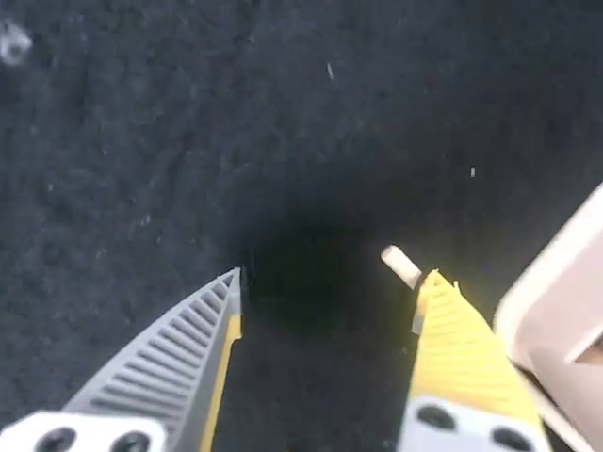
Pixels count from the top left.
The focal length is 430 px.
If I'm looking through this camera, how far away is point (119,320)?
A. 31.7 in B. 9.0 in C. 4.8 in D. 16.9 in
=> C
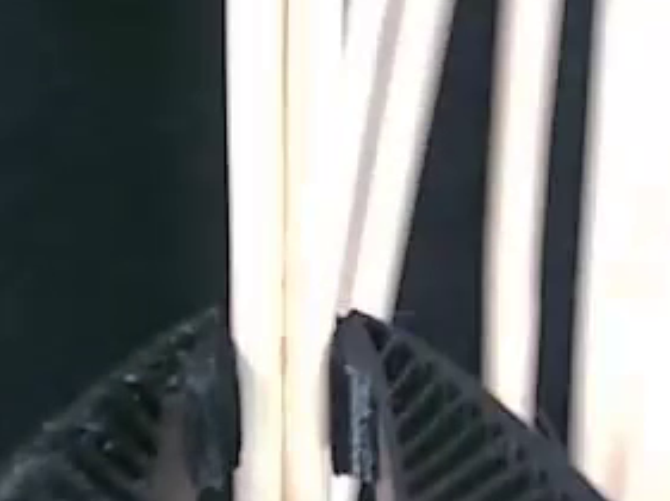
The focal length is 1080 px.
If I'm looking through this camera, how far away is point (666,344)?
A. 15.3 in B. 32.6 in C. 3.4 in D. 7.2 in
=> D
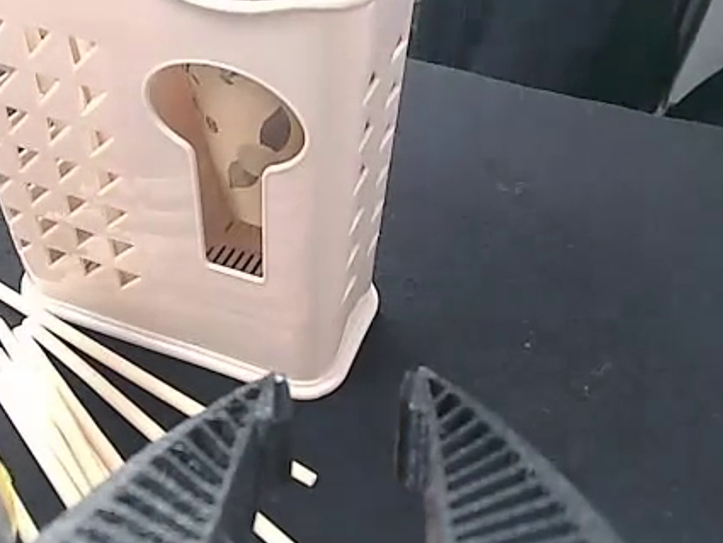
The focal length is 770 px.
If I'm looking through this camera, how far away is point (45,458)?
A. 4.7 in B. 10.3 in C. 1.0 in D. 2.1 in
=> B
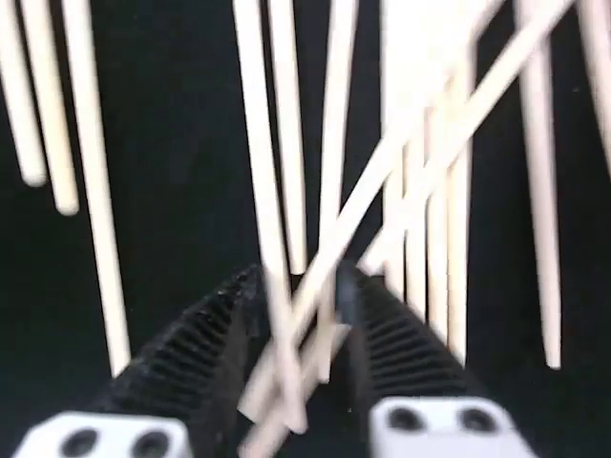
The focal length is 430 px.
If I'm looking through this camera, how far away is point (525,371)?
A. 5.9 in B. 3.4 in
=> A
